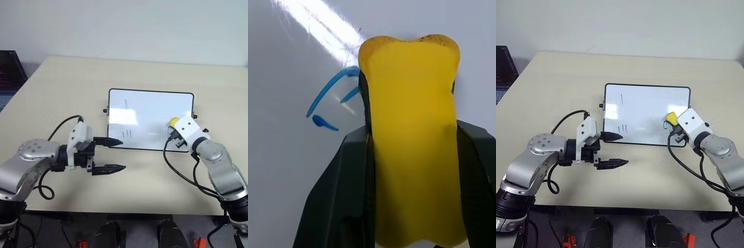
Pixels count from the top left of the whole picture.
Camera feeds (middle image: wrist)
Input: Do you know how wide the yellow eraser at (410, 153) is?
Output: 1.0 inches
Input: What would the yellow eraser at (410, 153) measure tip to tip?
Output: 2.5 inches
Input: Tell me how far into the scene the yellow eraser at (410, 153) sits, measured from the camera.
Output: 3.6 inches
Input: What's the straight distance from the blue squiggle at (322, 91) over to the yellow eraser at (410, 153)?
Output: 1.9 inches
